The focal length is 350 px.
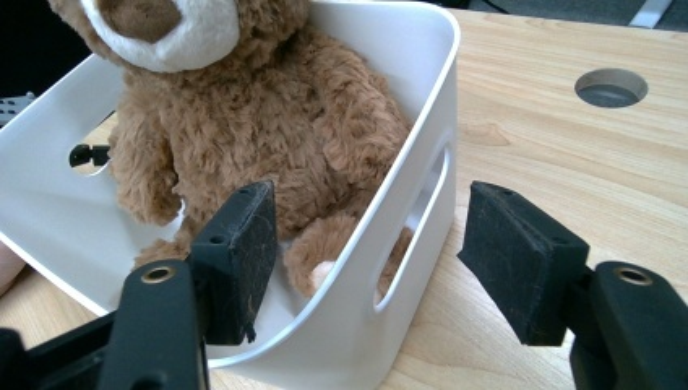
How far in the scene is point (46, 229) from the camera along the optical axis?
231 mm

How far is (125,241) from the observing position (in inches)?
11.14

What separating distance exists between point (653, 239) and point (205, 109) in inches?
10.88

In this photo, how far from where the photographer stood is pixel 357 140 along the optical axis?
189 mm

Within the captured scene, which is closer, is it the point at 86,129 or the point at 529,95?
the point at 86,129

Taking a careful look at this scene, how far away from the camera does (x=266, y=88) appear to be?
193mm

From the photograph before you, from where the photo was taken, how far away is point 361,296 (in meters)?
0.12

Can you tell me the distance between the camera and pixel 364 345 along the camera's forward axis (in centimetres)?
14.5

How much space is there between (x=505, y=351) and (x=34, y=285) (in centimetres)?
43.0

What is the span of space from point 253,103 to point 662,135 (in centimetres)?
28.9

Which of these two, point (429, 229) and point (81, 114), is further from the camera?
point (81, 114)

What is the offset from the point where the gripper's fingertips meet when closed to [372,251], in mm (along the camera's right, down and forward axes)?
(1, 10, 7)

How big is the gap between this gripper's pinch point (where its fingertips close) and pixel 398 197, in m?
0.02

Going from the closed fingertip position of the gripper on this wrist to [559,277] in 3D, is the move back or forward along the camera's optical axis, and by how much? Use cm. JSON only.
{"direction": "back", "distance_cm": 4.0}

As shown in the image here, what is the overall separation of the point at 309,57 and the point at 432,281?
0.537 ft

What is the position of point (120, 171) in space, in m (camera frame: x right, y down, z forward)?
(-0.143, -0.016, 0.226)

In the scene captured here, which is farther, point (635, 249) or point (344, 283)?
point (635, 249)

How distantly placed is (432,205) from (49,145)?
0.26 m

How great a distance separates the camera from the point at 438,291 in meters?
0.23

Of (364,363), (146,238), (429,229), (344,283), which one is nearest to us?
(344,283)

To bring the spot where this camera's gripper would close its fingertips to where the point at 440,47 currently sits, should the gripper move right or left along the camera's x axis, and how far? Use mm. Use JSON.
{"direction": "right", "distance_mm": 40}

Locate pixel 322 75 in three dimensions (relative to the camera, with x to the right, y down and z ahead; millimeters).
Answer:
(-11, -67, 197)

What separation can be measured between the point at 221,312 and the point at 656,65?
0.38 metres

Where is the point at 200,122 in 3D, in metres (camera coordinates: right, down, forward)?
(-0.078, -0.040, 0.193)

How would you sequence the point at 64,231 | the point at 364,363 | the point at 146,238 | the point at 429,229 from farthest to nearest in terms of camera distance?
1. the point at 146,238
2. the point at 64,231
3. the point at 429,229
4. the point at 364,363

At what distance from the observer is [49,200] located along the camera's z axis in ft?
0.81

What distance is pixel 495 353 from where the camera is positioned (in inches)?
8.11
